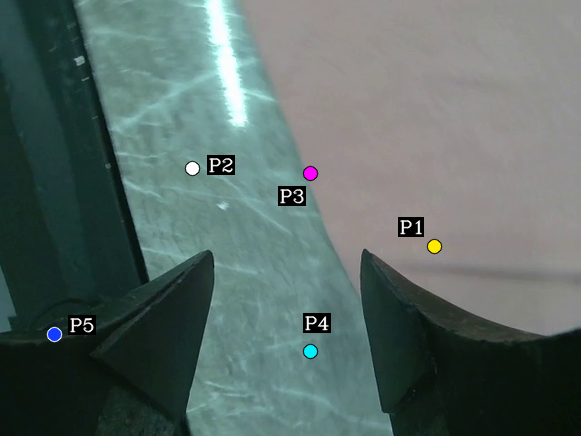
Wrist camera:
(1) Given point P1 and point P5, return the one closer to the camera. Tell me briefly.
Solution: The nearer to the camera, of point P1 and point P5, is point P5.
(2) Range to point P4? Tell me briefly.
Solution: In this image, the depth of point P4 is roughly 0.272 metres.
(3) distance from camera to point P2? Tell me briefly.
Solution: The estimated depth of point P2 from the camera is 0.263 metres.
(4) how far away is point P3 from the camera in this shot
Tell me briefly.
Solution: Along the camera's viewing axis, point P3 is 0.251 metres out.
